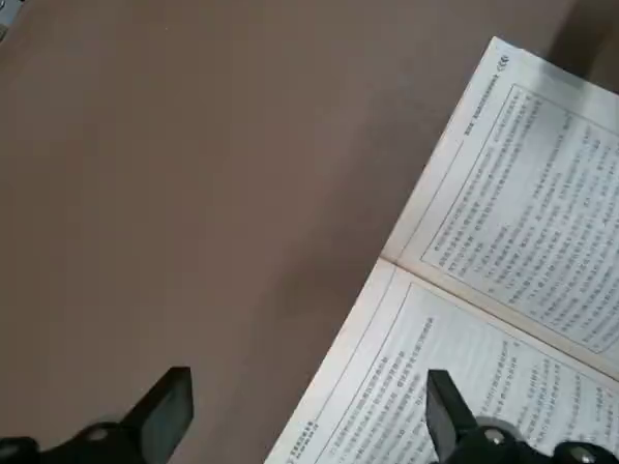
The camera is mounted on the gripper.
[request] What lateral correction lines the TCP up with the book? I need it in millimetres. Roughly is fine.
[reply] 115 to the right
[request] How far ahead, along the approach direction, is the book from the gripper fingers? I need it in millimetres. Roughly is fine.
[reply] 89
